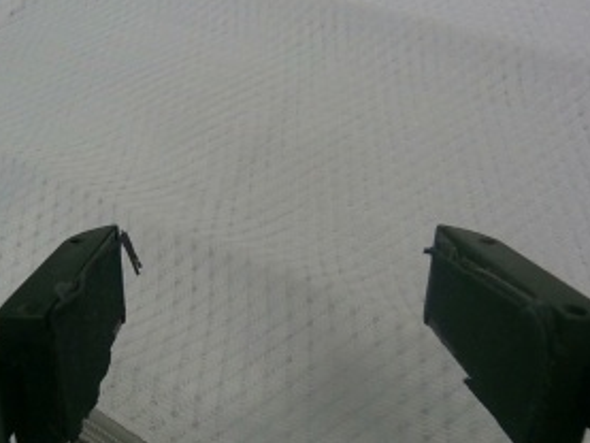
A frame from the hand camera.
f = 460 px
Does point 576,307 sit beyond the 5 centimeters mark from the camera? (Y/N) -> Y
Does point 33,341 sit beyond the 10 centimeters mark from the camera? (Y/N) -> N
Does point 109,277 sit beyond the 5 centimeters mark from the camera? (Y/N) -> Y
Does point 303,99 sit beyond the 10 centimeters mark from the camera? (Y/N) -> Y
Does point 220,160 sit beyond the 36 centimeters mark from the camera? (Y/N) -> N
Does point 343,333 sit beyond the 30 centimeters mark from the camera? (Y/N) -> N
